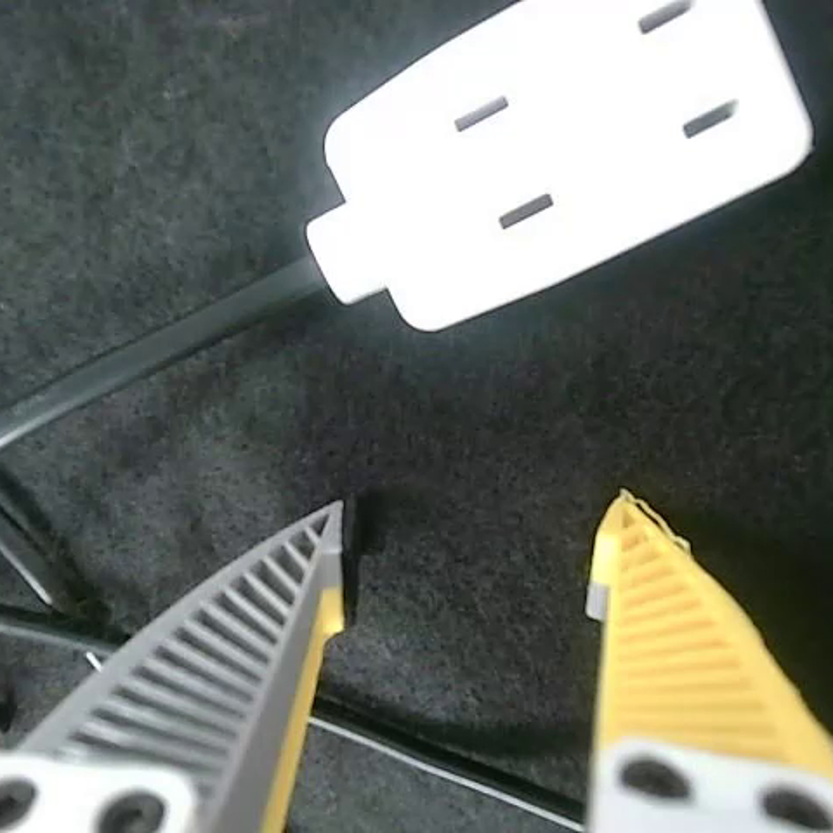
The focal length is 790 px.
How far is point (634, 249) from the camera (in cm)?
11.0
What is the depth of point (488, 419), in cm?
12.0
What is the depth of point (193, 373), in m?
0.127
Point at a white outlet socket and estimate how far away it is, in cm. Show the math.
Location: (563, 150)
Opposite edges: (313, 249), (772, 32)
Span in the image = sqrt((772 - 313)**2 + (249 - 32)**2) = 508 px
Actual span ~ 5.7 cm
Distance = focal length * actual span / span in the image = 790 * 5.7 / 508 = 8.9 cm
